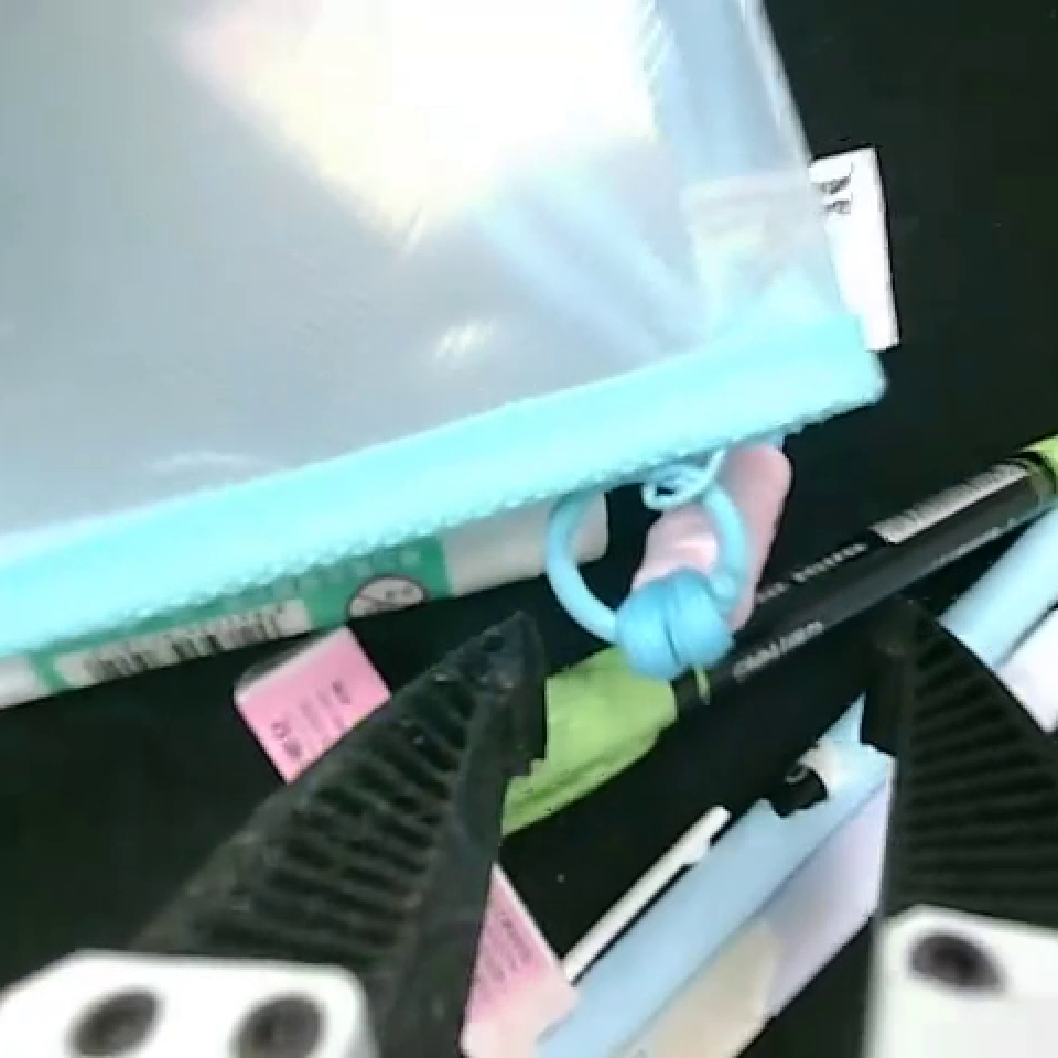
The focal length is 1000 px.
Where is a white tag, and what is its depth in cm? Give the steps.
Position in the image: (854, 217)
Endpoints: (841, 152), (891, 346)
Size in the image = √((891 − 841)² + (346 − 152)²) = 200 px
Physical size ≈ 3.2 cm
Distance = focal length × physical size / size in the image = 1000 × 3.2 / 200 = 16.0 cm
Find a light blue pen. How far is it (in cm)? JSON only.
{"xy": [992, 607], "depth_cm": 16.2}
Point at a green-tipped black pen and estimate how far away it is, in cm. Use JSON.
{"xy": [904, 536], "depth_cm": 15.2}
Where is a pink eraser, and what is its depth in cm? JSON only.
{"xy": [311, 706], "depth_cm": 12.3}
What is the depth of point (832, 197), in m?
0.16
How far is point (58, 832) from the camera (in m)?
0.13
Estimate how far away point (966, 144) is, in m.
0.17
